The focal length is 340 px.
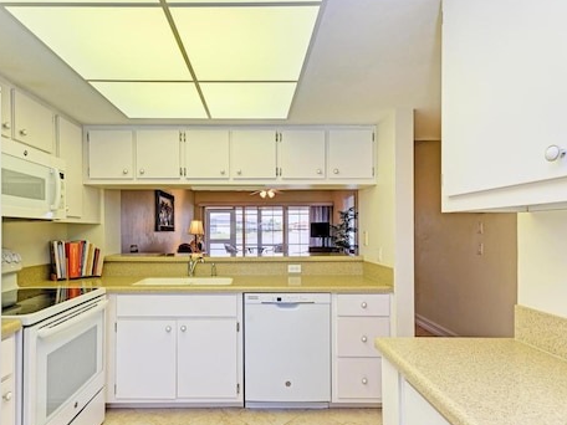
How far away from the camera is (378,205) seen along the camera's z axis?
2.71 meters

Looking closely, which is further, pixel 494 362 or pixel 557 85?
pixel 494 362

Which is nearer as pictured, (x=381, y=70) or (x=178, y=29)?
(x=178, y=29)

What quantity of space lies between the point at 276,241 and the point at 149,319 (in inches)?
239

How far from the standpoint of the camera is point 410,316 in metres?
2.37

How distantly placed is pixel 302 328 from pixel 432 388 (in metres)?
1.49

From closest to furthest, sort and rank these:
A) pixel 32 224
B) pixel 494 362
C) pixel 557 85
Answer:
pixel 557 85 → pixel 494 362 → pixel 32 224

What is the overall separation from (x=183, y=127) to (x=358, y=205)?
1627mm

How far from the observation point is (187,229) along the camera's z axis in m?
6.92

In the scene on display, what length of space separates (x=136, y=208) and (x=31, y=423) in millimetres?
2422

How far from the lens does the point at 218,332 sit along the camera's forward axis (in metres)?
2.24

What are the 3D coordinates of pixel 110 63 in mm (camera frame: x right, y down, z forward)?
(-876, -742, 1662)

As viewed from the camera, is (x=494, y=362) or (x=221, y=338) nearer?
(x=494, y=362)

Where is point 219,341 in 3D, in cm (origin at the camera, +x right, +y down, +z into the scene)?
(-44, 88, 224)

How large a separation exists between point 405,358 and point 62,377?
166 centimetres

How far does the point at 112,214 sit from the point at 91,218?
31cm

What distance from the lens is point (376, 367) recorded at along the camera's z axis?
234 centimetres

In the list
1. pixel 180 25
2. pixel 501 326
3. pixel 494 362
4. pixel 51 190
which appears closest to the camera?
pixel 494 362

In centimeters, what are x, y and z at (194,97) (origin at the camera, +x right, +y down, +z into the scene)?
(-56, -71, 211)

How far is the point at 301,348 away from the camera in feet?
7.54

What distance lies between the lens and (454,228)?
3699 mm

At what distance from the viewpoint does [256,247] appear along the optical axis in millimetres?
8181

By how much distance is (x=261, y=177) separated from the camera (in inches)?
103
